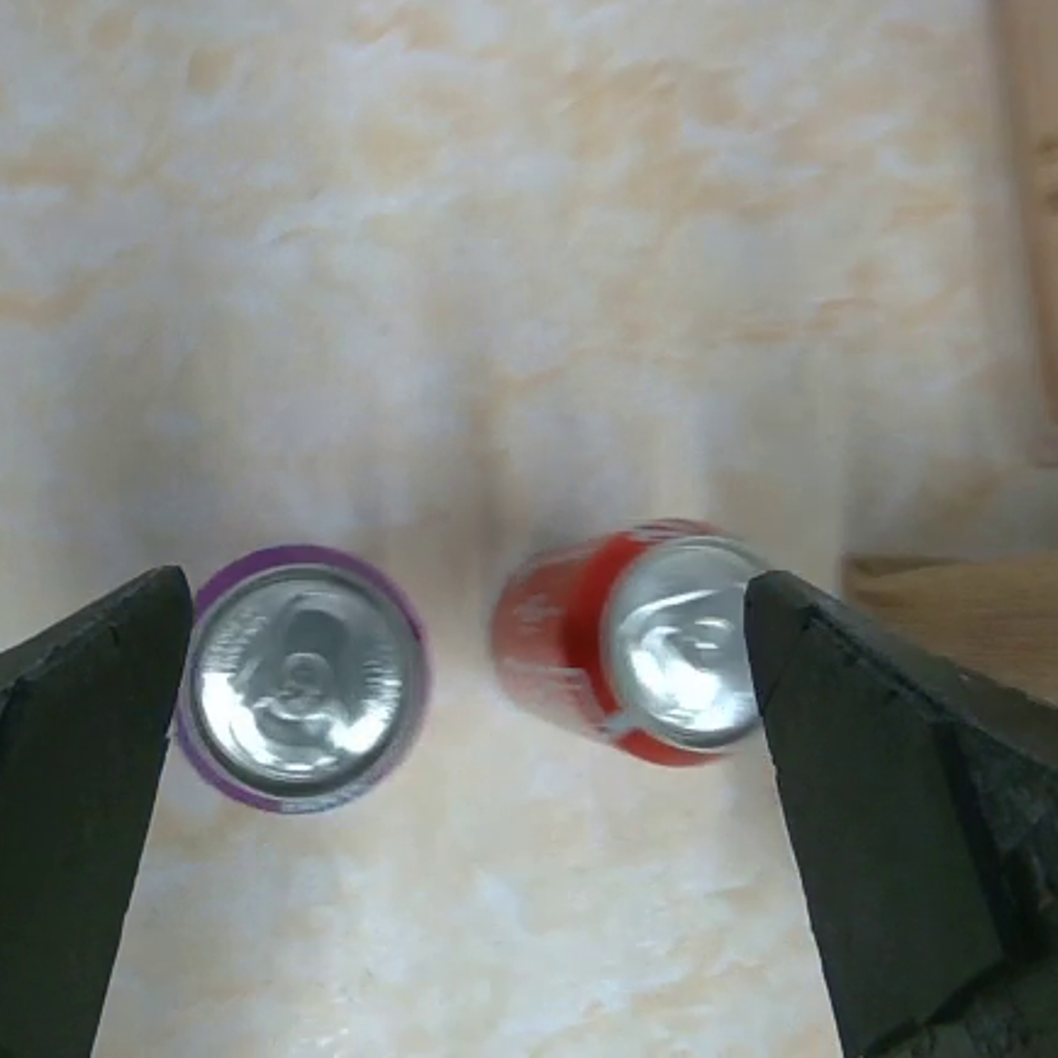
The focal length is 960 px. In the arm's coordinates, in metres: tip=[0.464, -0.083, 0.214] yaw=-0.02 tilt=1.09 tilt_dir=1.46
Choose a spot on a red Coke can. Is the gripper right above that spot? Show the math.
Red Coke can: pixel (615, 632)
Going straight down, the gripper lands at: (412, 626)
Error right in the image ≈ 0.050 m
Error up in the image ≈ -0.001 m
Image right, in the arm's axes = (cos(yaw), sin(yaw)) = (cos(-0.02), sin(-0.02)) = (1.000, -0.020)
Image up, in the arm's axes = (-sin(yaw), cos(yaw)) = (0.020, 1.000)
Move = error right × image right + error up × image up = 0.050 × (1.000, -0.020) + (-0.001) × (0.020, 1.000) = (0.050, -0.002) m
Target = tip + move = (0.464, -0.083) + (0.050, -0.002) = (0.514, -0.085) m
Distance to move = √(0.050² + (-0.002)²) = 0.050 m
Lined up (within 0.02 m)? 0.050 ≥ 0.02, so no
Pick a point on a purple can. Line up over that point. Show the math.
Purple can: pixel (308, 666)
Going straight down, the gripper lands at: (412, 626)
Error right in the image ≈ -0.025 m
Error up in the image ≈ -0.009 m
Image right, in the arm's axes = (cos(yaw), sin(yaw)) = (cos(-0.02), sin(-0.02)) = (1.000, -0.020)
Image up, in the arm's axes = (-sin(yaw), cos(yaw)) = (0.020, 1.000)
Move = error right × image right + error up × image up = -0.025 × (1.000, -0.020) + (-0.009) × (0.020, 1.000) = (-0.025, -0.008) m
Target = tip + move = (0.464, -0.083) + (-0.025, -0.008) = (0.439, -0.091) m
Distance to move = √((-0.025)² + (-0.008)²) = 0.026 m
Lined up already (within 0.02 m)? 0.026 ≥ 0.02, so no
